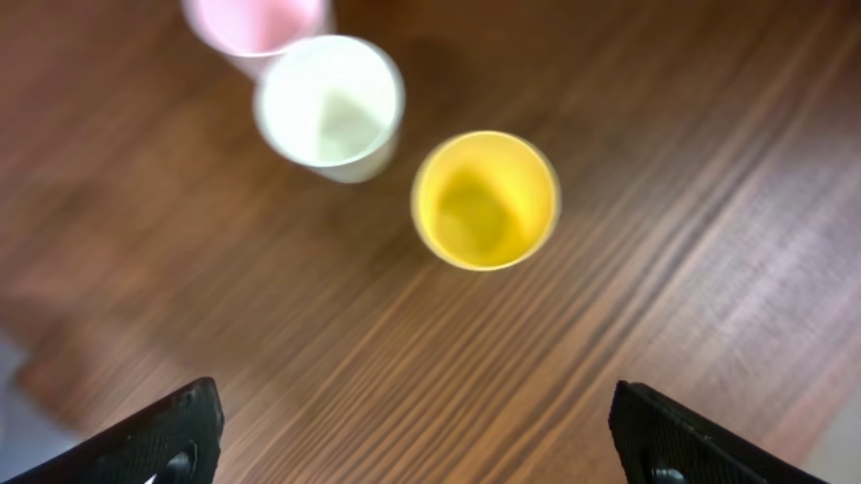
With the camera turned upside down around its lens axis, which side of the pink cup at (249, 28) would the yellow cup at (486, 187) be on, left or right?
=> left
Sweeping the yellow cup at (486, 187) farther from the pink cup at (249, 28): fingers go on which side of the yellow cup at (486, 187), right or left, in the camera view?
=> left
